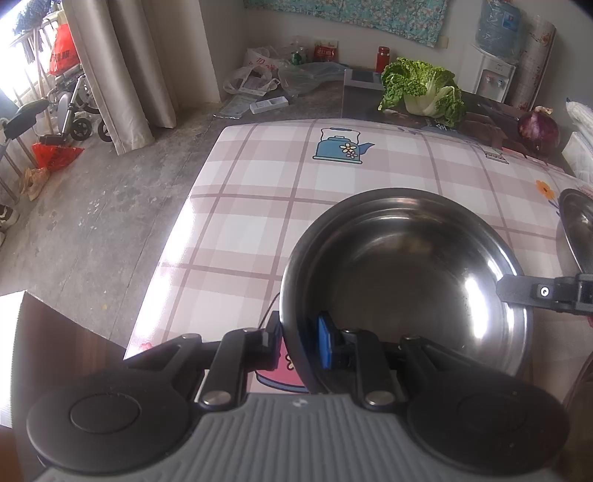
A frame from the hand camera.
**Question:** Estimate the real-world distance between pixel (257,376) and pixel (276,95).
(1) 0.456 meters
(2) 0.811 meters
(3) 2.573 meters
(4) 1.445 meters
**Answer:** 4

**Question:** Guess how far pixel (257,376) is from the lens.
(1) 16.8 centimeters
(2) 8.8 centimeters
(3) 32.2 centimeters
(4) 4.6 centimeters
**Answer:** 1

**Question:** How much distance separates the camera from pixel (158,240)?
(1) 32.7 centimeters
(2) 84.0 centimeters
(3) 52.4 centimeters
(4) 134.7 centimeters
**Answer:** 2

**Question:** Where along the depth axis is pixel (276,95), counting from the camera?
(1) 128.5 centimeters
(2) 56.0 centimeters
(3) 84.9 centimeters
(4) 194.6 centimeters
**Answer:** 1

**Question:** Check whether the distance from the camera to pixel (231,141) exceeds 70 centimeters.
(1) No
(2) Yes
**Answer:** 1

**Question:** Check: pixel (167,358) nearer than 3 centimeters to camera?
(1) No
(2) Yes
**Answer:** 1

